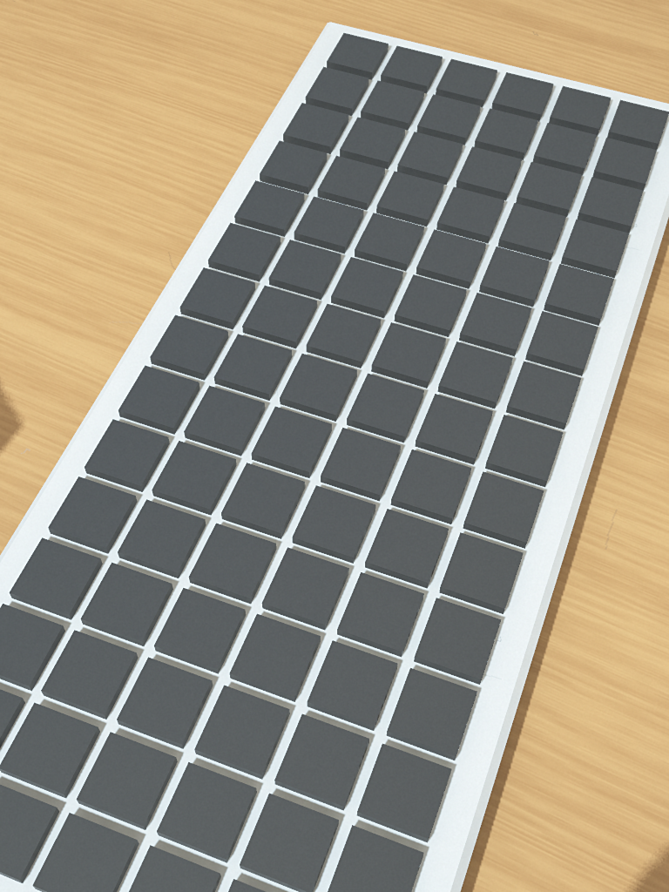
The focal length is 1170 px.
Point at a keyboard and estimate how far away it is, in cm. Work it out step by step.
Location: (329, 489)
Edges: (84, 420), (560, 567)
Apparent span = sqrt((560 - 84)**2 + (567 - 420)**2) = 498 px
Physical span ~ 12.9 cm
Distance = focal length * physical span / apparent span = 1170 * 12.9 / 498 = 30.3 cm
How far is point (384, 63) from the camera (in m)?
0.390
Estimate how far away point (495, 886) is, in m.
0.256
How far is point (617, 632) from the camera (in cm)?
29.0
